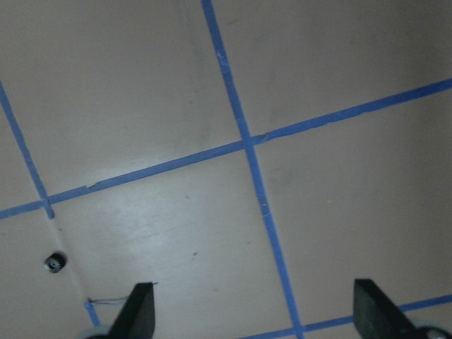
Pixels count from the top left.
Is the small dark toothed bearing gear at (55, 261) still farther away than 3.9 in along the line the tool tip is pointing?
Yes.

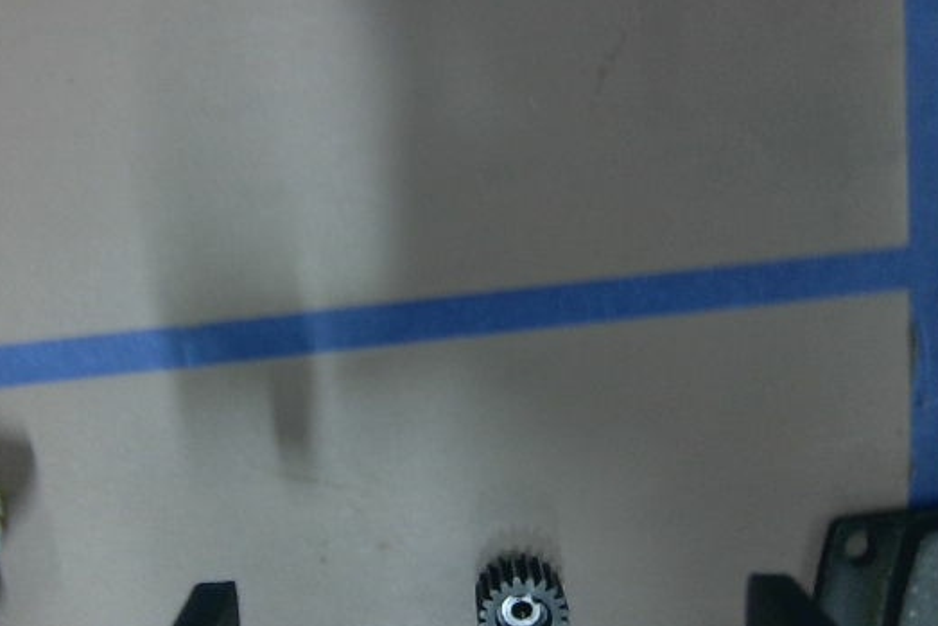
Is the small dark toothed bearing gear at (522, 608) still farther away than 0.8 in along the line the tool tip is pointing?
Yes.

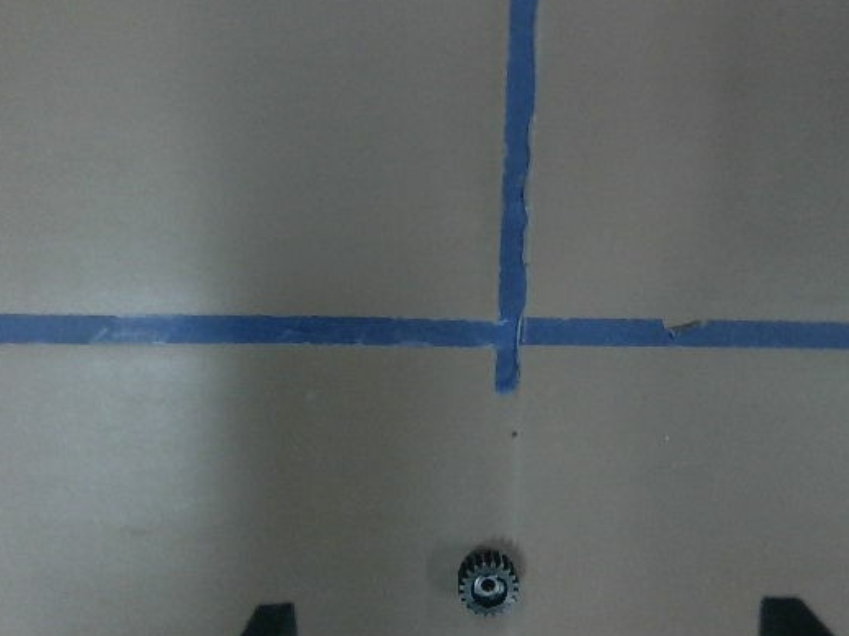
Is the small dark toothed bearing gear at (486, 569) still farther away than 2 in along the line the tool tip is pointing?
Yes.

